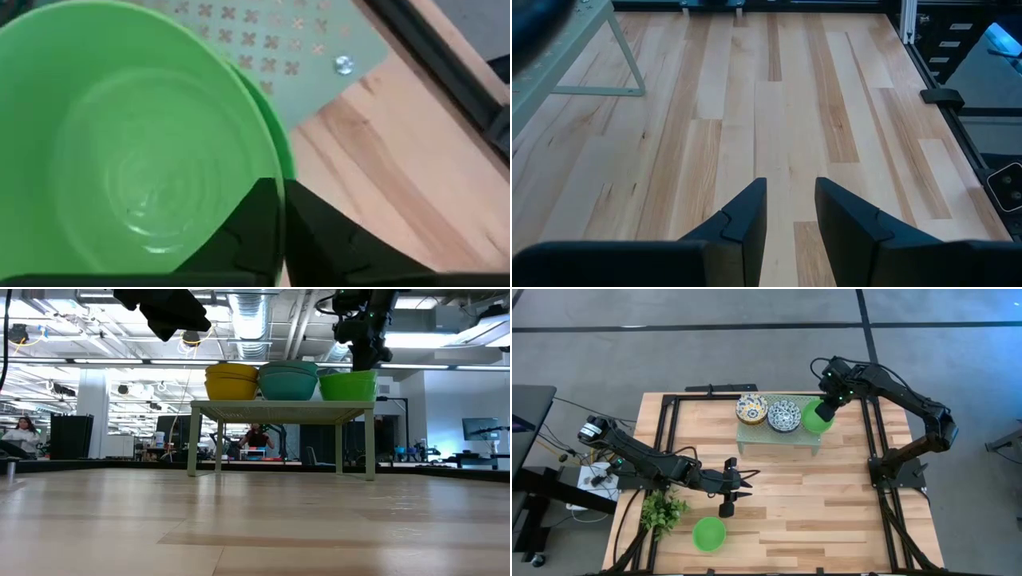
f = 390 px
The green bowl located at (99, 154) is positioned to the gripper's left.
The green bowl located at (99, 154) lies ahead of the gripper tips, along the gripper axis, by 3 cm.
